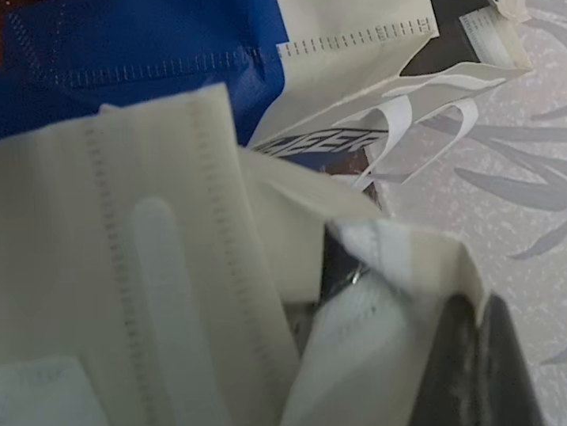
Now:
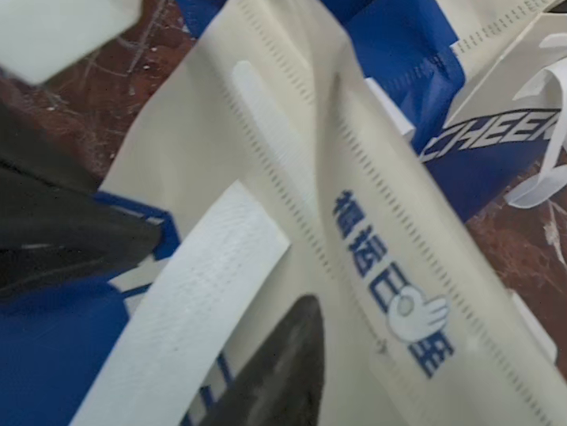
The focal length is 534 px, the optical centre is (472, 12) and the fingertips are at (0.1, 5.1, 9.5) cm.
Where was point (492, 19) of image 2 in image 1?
[334, 33]
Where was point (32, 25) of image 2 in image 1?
out of view
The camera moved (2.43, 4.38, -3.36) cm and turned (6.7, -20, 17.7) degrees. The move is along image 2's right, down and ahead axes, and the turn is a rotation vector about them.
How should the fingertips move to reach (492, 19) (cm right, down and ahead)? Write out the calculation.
Match in image 1: (334, 33)
Lens distortion: small
Without the rotation = (334, 33) rotated by (-6.7, 20, -17.7) degrees = (543, 107)
Shift in y = 107 − 19 = 88 px
Pixels from centre = 107 − 12 = 95 px
Depth = (focal length × move down − pixels from centre × move ahead) / shift = (534 × 4.38 − 95 × (-3.36)) / 88 = (2338.92 − (-319.2)) / 88 = 2658.12 / 88 = 30.2 cm
Right of the camera = (x − centre x) × depth / focal length = (492 − 472) × 30.2 / 534 = 1.1 cm
Down from the camera = (y − centre y) × depth / focal length = (19 − 12) × 30.2 / 534 = 0.4 cm
Offset = (right, down, depth) − fingertips = (1.1, 0.4, 30.2) − (0.1, 5.1, 9.5) = (1.0, -4.7, 20.7) cm
Would closing now pinch that exact spot? no
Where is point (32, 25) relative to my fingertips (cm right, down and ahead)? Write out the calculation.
Match in image 1: out of view, so can't triangulate
Depth by eye ≈ 10.4 cm
Right of the camera = (x − centre x) × depth / focal length = (32 − 472) × 10.4 / 534 = -8.6 cm
Down from the camera = (y − centre y) × depth / focal length = (25 − 12) × 10.4 / 534 = 0.3 cm
Offset = (right, down, depth) − fingertips = (-8.6, 0.3, 10.4) − (0.1, 5.1, 9.5) = (-8.7, -4.8, 0.9) cm
Would closing now pinch that exact spot? no
